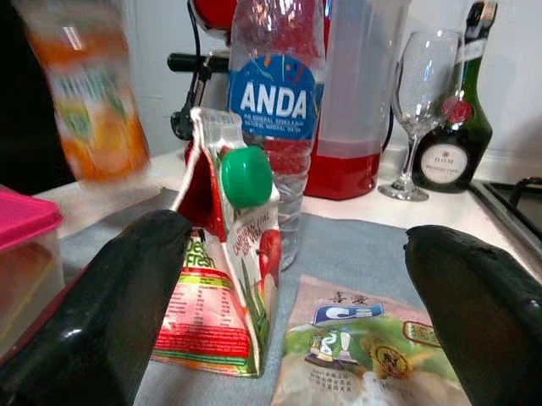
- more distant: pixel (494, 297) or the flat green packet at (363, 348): The flat green packet at (363, 348).
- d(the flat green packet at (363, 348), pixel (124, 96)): 19.4 cm.
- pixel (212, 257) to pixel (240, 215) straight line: 2.4 cm.
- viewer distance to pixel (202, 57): 45.1 cm.
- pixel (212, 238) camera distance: 14.9 cm.
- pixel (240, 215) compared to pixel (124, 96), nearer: Pixel (240, 215).
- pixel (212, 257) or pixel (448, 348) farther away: Pixel (212, 257).
